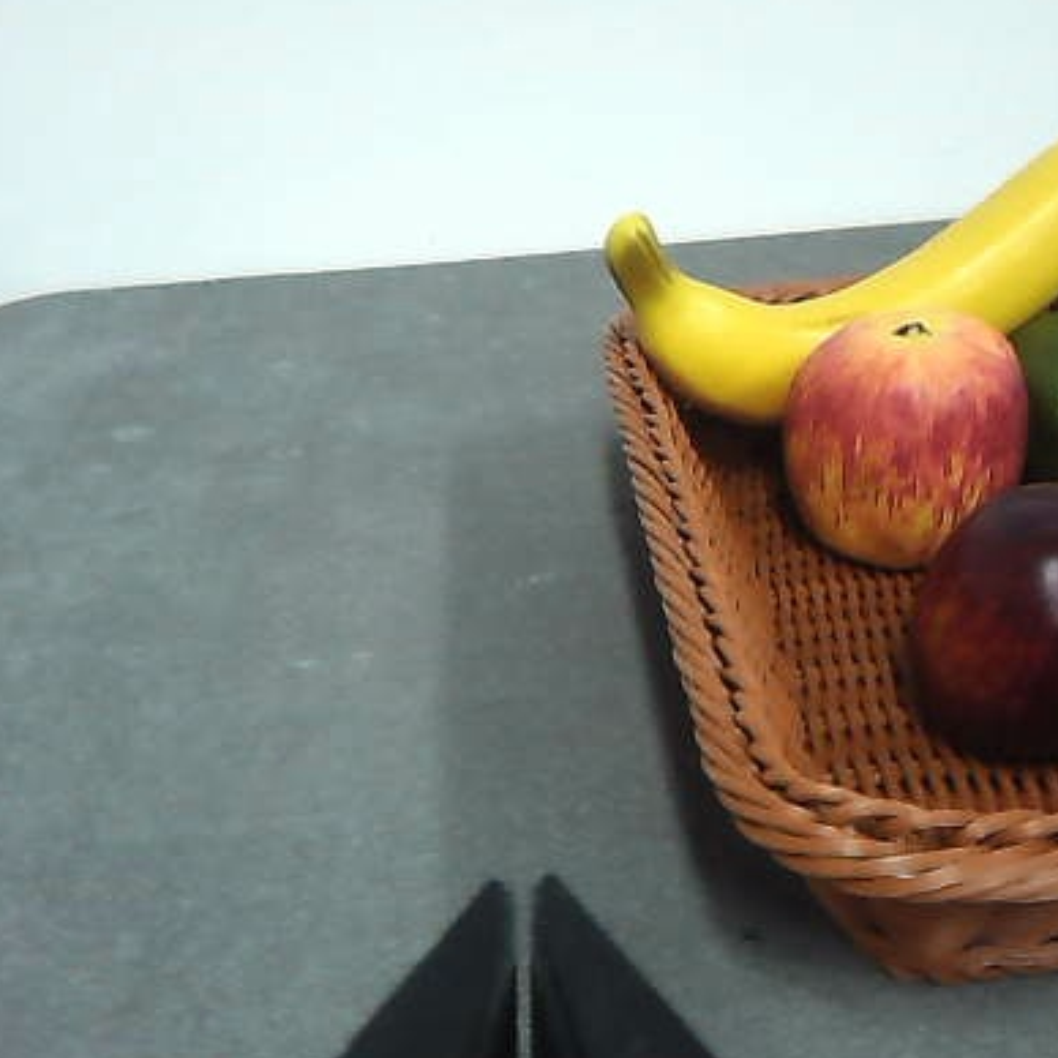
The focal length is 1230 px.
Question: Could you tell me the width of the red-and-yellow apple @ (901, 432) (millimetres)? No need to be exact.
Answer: 67 mm

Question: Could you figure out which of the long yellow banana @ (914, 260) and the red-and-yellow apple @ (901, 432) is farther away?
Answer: the long yellow banana

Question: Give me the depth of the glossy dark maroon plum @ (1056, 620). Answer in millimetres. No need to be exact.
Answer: 262 mm

